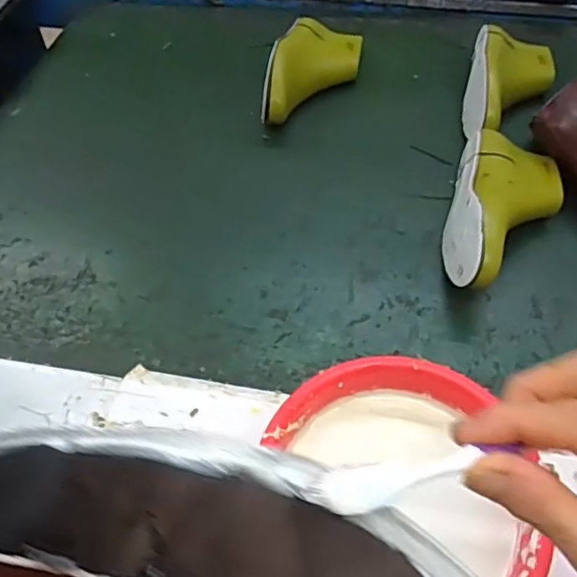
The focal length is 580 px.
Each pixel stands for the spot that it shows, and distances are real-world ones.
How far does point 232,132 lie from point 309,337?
35.9 centimetres

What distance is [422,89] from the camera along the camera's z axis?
2.757 ft

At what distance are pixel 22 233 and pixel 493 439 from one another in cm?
61.8

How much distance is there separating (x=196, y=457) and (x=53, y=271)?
0.512 m

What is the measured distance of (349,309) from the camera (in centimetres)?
60.2

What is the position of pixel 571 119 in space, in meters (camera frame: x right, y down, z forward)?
(0.317, -0.190, 0.649)

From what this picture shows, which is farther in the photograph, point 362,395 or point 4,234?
point 4,234

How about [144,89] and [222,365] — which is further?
[144,89]

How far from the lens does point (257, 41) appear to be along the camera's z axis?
942mm

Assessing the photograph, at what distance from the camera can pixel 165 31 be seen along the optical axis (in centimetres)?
98.5

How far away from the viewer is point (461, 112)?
79.0 cm

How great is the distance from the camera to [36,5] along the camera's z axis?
1167 mm

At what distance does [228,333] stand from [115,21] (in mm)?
697

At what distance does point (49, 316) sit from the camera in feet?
2.001

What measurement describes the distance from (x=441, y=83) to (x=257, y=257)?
0.417 meters

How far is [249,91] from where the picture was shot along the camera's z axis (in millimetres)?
859

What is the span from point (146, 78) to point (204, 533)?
0.822 meters

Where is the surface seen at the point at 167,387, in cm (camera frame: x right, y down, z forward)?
(-10.6, 8.7, 51.1)

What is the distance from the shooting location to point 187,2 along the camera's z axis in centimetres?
103.0

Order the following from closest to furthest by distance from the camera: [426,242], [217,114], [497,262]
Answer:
[497,262] → [426,242] → [217,114]

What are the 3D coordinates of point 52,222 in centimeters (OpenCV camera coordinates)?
(-28.6, -8.0, 70.2)

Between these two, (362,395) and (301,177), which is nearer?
(362,395)

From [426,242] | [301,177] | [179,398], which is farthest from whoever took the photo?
[301,177]
